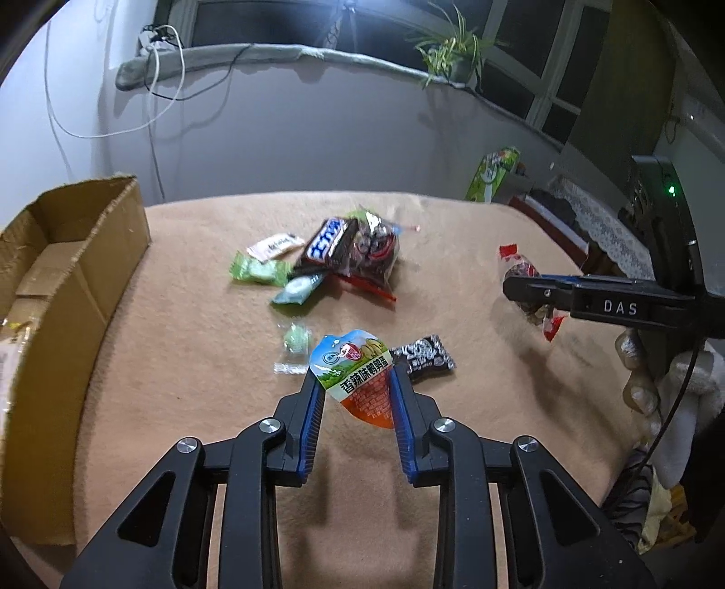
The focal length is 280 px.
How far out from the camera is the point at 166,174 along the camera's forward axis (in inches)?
20.05

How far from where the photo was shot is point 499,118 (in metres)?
0.69

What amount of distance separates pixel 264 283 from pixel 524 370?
0.695 ft

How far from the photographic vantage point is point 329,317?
187mm

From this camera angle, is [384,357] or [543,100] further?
[543,100]

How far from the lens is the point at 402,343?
0.19m

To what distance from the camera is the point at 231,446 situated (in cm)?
7.1

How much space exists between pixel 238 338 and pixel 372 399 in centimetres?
9.6

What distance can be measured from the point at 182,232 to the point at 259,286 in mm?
102

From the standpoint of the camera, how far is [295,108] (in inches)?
20.55

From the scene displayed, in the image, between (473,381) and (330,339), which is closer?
(330,339)

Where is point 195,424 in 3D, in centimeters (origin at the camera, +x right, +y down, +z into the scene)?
(-8.4, 6.4, 11.7)

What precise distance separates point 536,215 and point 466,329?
2.429 ft

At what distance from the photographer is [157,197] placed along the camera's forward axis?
0.54 metres

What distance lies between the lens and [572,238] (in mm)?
676

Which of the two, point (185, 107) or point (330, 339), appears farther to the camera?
point (185, 107)

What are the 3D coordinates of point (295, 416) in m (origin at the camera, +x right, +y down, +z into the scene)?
(-0.020, 0.037, 0.083)

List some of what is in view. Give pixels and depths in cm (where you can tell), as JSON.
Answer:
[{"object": "beige cloth", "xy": [507, 407], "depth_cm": 16.4}, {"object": "small green candy", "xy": [296, 339], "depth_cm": 16.8}, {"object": "quail-egg snack pouch", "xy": [358, 376], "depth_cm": 10.7}, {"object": "green carton", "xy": [492, 174], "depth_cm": 78.6}, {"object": "open cardboard box", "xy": [67, 290]}, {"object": "black-and-white packet", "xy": [423, 356], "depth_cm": 17.2}]
